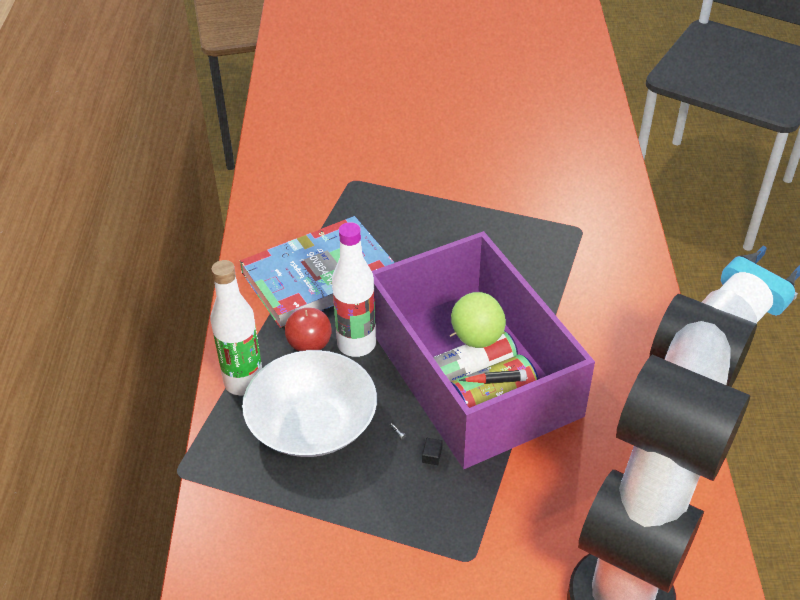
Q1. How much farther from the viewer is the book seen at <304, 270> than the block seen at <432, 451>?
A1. 0.24 m

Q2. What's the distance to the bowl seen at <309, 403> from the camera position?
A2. 1.50 m

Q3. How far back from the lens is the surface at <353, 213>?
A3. 1.80 m

